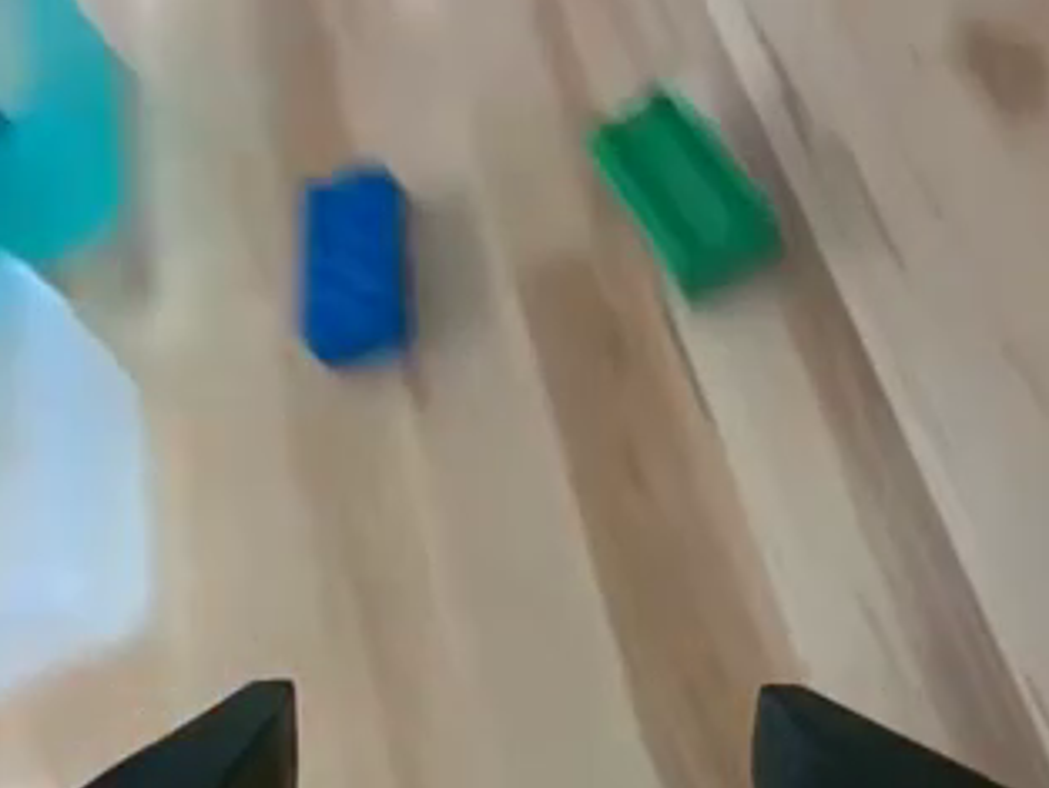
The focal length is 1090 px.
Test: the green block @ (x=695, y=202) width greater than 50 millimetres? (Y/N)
N
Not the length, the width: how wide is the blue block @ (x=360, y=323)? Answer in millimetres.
34 millimetres
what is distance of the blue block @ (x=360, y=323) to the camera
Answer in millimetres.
343 millimetres
